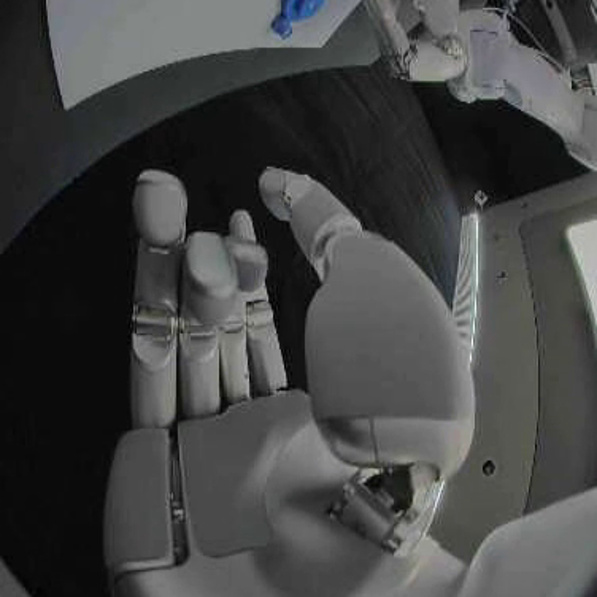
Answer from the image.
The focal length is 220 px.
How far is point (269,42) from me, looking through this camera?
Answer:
Roughly 18.6 cm
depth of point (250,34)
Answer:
Roughly 15.4 cm
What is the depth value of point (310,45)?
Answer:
Roughly 24.5 cm
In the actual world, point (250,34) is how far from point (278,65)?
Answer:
Roughly 12.4 cm
